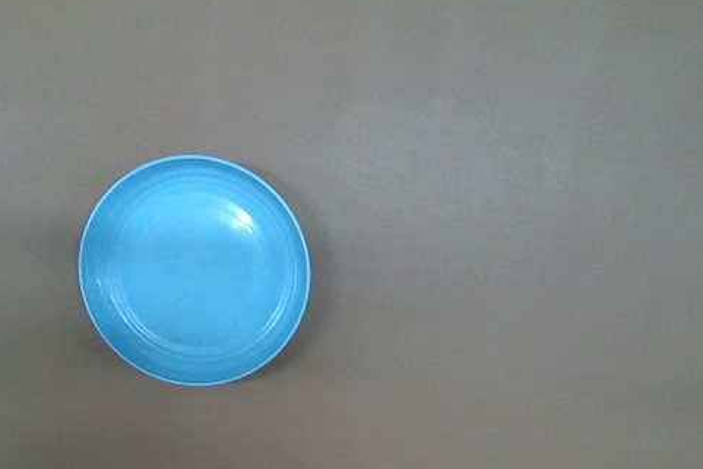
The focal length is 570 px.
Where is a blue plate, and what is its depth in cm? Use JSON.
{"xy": [193, 254], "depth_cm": 49.7}
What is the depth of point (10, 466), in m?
0.55
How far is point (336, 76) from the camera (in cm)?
47.1
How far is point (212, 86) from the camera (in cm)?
47.5
